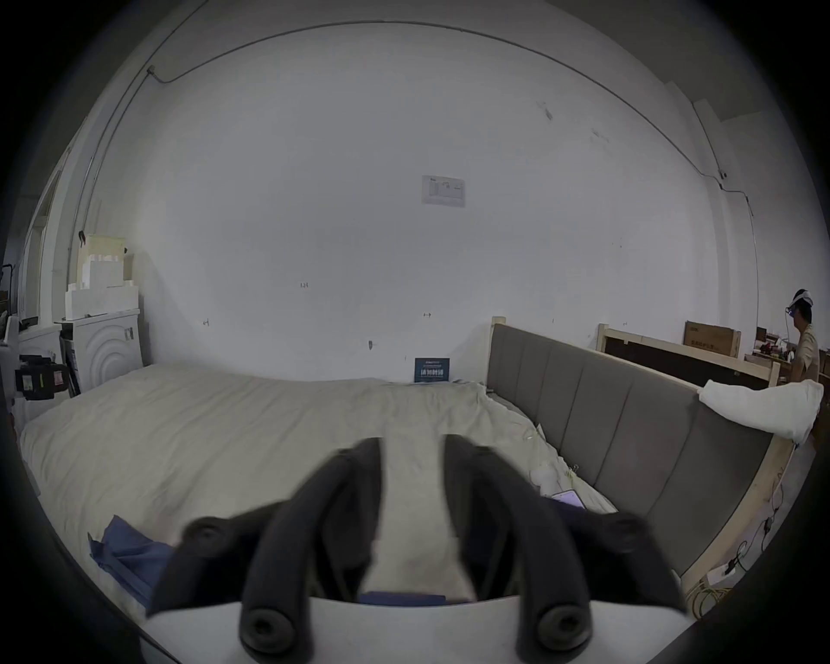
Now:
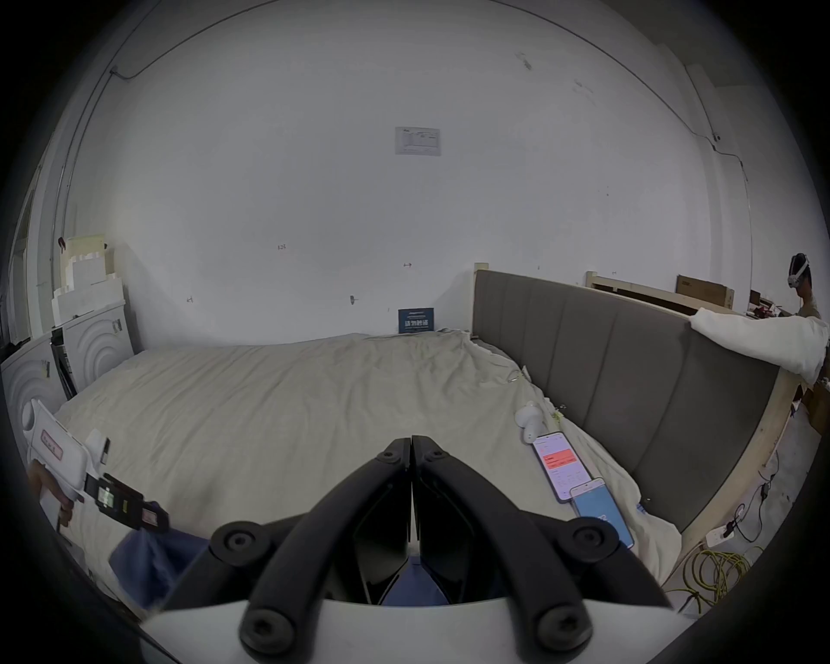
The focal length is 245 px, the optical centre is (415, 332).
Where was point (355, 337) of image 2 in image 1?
[371, 382]
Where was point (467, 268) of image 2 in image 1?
[485, 321]
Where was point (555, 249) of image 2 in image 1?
[569, 303]
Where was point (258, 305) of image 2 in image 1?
[276, 340]
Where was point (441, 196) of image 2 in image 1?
[464, 249]
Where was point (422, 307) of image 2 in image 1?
[439, 357]
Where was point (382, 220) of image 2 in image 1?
[405, 268]
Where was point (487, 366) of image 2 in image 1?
[503, 423]
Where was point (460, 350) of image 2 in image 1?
[476, 404]
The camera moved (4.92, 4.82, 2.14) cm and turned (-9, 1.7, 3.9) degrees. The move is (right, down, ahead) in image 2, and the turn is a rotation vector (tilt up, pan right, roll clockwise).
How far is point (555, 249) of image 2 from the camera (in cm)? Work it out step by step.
Same point in image 1: (569, 303)
Lens distortion: too large to triangulate
Estimated depth: about 121.2 cm
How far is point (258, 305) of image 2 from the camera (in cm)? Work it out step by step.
Same point in image 1: (276, 340)
Lens distortion: too large to triangulate
Estimated depth: about 107.3 cm
